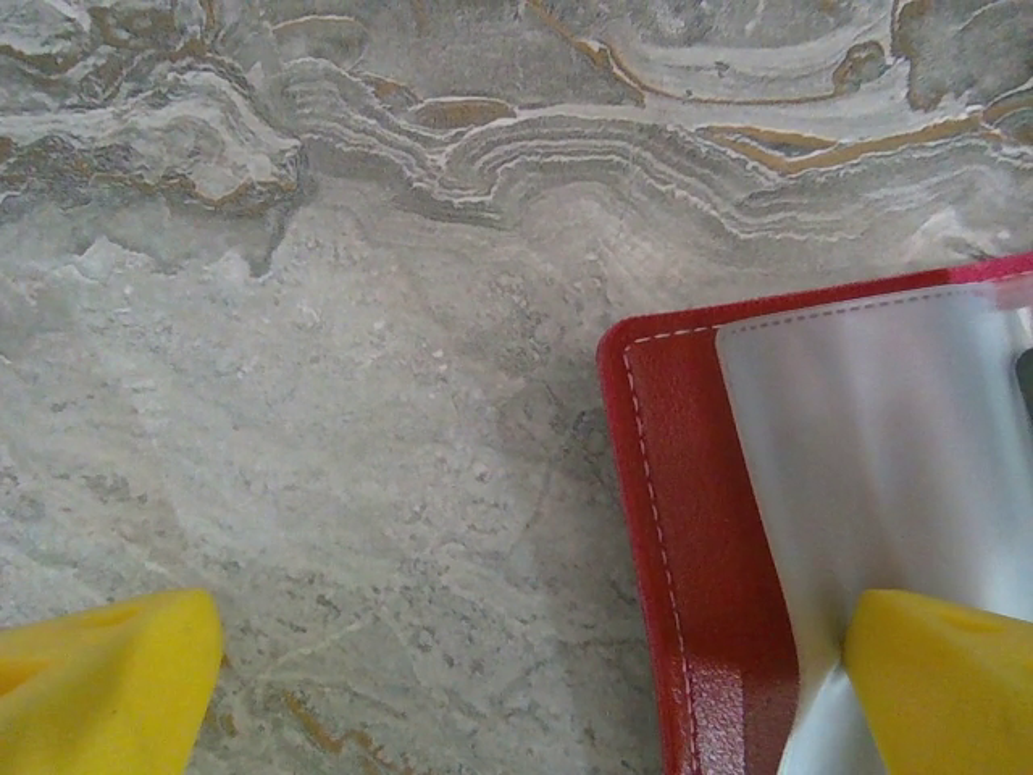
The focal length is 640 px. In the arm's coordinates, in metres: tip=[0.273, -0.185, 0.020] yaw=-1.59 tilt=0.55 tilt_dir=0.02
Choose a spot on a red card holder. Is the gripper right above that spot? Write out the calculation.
Red card holder: at (722, 649)
Spot straight below the gripper: (534, 616)
Gap right in the picture ~ 0.027 m
Gap up in the picture ~ -0.003 m
Picture right, in the arm's axes = (cos(yaw), sin(yaw)) = (cos(-1.59), sin(-1.59)) = (-0.019, -1.000)
Picture up, in the arm's axes = (-sin(yaw), cos(yaw)) = (1.000, -0.019)
Move = gap right * picture right + gap up * picture up = 0.027 * (-0.019, -1.000) + (-0.003) * (1.000, -0.019) = (-0.004, -0.027) m
New position = tip + move = (0.273, -0.185) + (-0.004, -0.027) = (0.269, -0.212) m
Length of the move = sqrt((-0.004)**2 + (-0.027)**2) = 0.027 m
Lined up (within 0.02 m)? 0.027 >= 0.02, so no
